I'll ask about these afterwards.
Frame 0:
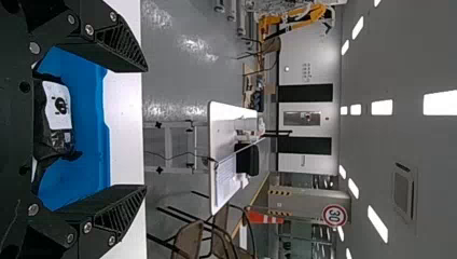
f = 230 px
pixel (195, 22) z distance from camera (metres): 2.6
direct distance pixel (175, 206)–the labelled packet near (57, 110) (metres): 2.1
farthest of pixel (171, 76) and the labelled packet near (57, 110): pixel (171, 76)
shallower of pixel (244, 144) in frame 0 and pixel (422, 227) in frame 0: pixel (244, 144) in frame 0
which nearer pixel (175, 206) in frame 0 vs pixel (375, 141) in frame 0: pixel (175, 206) in frame 0
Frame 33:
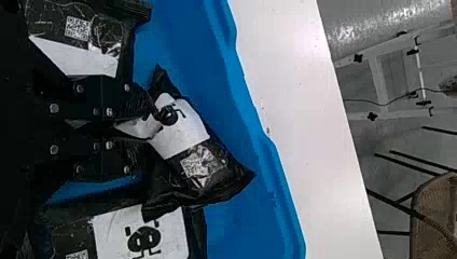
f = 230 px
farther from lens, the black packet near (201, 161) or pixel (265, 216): pixel (265, 216)
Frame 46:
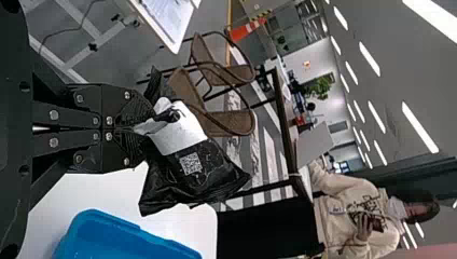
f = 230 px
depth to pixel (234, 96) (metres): 3.9
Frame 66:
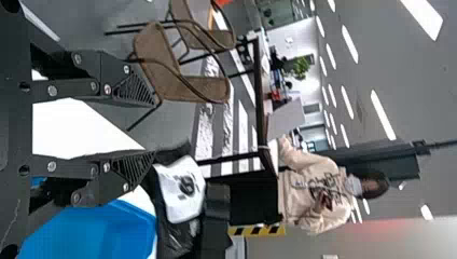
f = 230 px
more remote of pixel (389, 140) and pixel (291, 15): pixel (291, 15)
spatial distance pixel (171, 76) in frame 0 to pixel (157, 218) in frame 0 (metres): 1.3
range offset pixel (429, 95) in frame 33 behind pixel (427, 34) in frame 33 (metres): 1.1
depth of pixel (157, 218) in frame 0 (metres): 2.0
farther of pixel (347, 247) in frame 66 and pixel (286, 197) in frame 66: pixel (347, 247) in frame 66
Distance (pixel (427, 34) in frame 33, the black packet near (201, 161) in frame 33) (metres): 1.0
